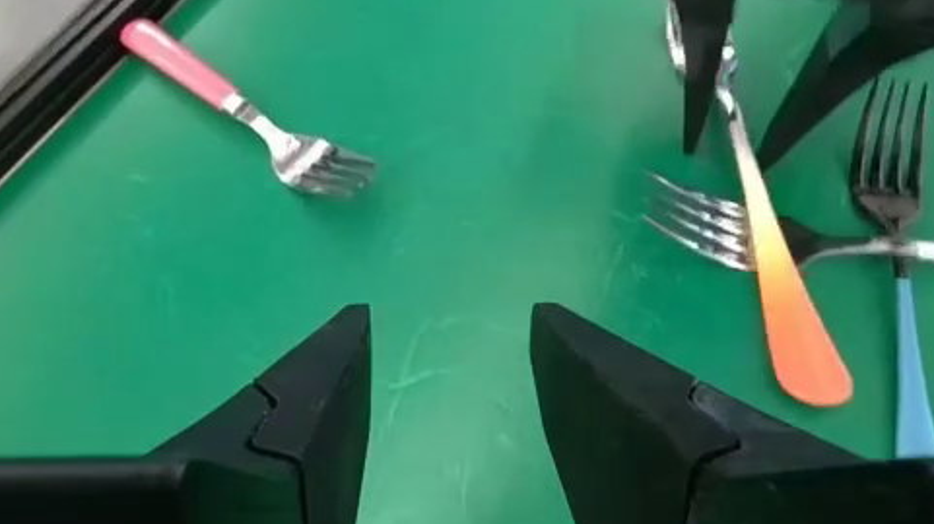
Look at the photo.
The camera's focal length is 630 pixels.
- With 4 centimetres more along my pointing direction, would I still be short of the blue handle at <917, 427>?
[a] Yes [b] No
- [a]
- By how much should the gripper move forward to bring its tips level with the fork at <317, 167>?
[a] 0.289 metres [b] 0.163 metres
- [b]
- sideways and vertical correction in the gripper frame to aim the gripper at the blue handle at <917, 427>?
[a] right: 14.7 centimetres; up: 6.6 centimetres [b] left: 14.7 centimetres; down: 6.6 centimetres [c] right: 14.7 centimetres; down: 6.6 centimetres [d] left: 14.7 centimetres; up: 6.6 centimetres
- [c]
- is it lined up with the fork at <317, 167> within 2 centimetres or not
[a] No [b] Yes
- [a]
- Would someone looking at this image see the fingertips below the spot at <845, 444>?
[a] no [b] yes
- [a]
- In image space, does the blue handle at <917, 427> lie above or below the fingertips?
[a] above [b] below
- [b]
